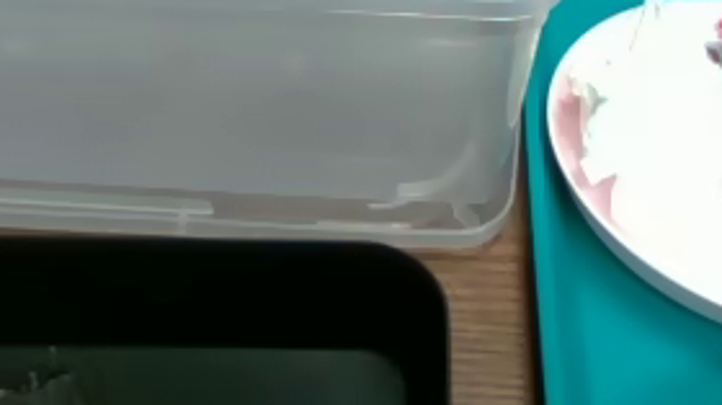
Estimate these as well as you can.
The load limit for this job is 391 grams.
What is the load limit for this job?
391 grams
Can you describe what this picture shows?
A clear plastic container and a black object with rounded corners sit on a wooden surface, next to a teal tray holding a round pale plate with something white on it.
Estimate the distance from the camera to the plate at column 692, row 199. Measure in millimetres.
303 mm
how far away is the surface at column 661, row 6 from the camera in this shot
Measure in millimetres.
355 mm
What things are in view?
clear plastic container, black object with rounded corners, teal tray, pale plate, wooden surface
